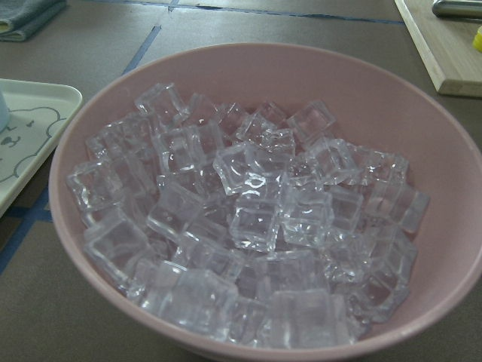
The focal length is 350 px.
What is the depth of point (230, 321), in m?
0.13
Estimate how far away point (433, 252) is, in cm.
16.8
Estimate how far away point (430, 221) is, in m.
0.18
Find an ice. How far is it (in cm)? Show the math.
Position in the image: (199, 303)
Edge pixels: (172, 289), (231, 314)
Size in the image = √((231 - 172)² + (314 - 289)²) = 64 px
True size ≈ 2.4 cm
Depth = focal length · true size / size in the image = 350 · 2.4 / 64 = 13.1 cm
